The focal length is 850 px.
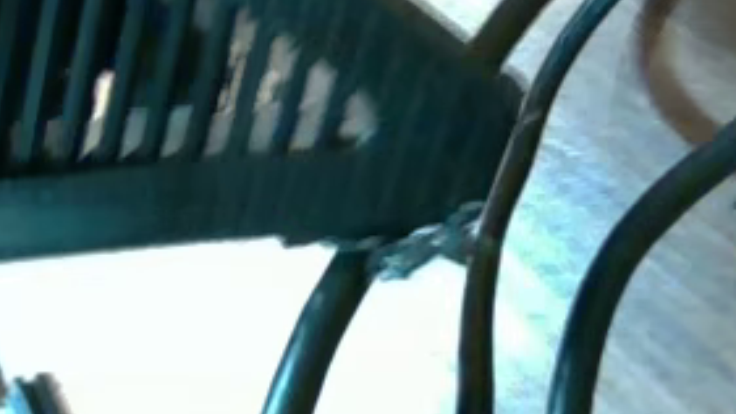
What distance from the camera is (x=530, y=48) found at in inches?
8.37

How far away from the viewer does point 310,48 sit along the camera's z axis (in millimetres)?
93

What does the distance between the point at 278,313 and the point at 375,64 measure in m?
0.210

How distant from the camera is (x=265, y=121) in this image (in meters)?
0.096

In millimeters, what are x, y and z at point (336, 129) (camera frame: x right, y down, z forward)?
(-4, -9, 97)

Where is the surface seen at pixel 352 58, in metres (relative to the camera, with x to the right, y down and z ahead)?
(-0.002, -0.016, 0.094)

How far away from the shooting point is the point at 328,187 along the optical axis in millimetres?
99

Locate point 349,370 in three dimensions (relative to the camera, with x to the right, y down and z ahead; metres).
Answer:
(-0.006, 0.052, 0.265)

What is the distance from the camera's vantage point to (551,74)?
0.615 feet

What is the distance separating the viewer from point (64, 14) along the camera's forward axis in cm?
9.2

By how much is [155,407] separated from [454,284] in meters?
0.193

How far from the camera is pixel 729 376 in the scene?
0.580 feet

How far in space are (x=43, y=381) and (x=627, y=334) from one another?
38.2 centimetres

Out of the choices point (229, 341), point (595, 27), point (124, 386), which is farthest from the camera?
point (124, 386)

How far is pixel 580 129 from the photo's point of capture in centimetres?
20.2

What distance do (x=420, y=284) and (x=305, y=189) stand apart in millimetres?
146

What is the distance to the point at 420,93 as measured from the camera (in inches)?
3.75

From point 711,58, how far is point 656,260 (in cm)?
4.2

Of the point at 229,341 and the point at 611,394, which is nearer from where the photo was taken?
the point at 611,394

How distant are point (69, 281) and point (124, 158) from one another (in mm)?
373

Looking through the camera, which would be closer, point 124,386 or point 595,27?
point 595,27

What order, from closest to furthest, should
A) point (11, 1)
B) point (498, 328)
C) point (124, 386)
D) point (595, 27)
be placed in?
point (11, 1) < point (595, 27) < point (498, 328) < point (124, 386)
